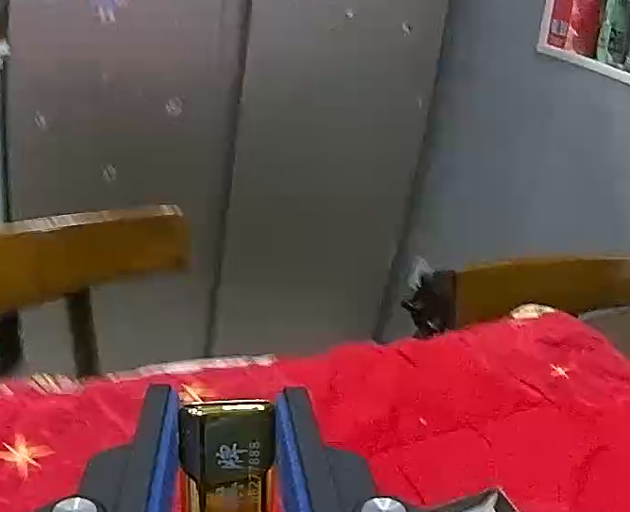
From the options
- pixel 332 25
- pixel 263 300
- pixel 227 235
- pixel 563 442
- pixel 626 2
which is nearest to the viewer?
pixel 563 442

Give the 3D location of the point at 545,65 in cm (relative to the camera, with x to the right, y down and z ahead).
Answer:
(46.7, -36.9, 104.0)

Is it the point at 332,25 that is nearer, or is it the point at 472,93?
the point at 332,25

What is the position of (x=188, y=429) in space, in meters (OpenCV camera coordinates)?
(-0.025, 0.036, 0.112)

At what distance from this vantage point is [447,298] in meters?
0.62

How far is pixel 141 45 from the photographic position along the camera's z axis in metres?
0.95

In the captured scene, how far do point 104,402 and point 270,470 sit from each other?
0.933 ft

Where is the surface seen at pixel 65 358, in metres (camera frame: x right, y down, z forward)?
(-0.566, 0.240, 1.224)

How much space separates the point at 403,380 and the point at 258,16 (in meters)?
0.80

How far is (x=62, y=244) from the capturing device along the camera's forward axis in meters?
0.56

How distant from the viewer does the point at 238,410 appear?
11.5cm

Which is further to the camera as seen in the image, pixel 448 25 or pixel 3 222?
pixel 3 222

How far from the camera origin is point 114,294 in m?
1.18

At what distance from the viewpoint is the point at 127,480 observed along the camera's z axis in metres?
0.09

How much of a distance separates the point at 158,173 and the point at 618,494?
95.7 centimetres

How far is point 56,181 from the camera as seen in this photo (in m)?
1.00

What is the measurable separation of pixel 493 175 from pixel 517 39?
0.30m

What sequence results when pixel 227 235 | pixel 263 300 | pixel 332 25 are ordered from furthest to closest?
pixel 263 300
pixel 227 235
pixel 332 25

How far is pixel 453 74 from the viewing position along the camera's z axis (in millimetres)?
1259

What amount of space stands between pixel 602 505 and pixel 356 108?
3.222ft

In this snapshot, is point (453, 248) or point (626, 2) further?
point (453, 248)

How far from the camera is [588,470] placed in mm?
385

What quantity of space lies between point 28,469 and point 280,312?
3.529ft
